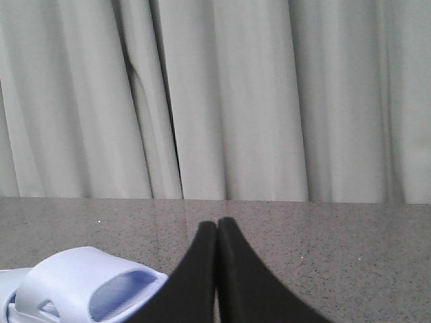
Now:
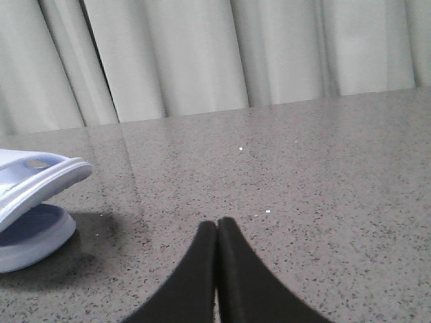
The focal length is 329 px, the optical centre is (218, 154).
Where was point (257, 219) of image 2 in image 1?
out of view
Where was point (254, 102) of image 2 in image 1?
[315, 196]
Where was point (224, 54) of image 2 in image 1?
[289, 150]
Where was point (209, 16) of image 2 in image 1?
[278, 116]
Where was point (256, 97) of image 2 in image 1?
[317, 192]
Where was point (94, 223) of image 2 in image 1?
out of view
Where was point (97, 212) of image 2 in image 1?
hidden
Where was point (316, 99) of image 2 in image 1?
[379, 202]
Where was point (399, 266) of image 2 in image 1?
out of view
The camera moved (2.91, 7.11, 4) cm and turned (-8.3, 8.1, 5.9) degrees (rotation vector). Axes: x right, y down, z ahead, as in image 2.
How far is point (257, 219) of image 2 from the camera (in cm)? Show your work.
Match in image 1: out of view, so can't triangulate
Estimated depth ~ 28.6 cm
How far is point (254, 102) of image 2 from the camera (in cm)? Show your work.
Match in image 1: (315, 196)
Lens distortion: small
Corrected for the turn = (315, 196) rotated by (8.3, -8.1, -5.9) degrees = (267, 140)
Shift in y = 140 - 102 = 38 px
Pixels from centre = 140 - 154 = -14 px
Depth = (focal length * move down - pixels from centre * move ahead) / shift = (329 * 7.11 - (-14) * 4) / 38 = (2339.19 - (-56)) / 38 = 2395.19 / 38 = 63.0 cm
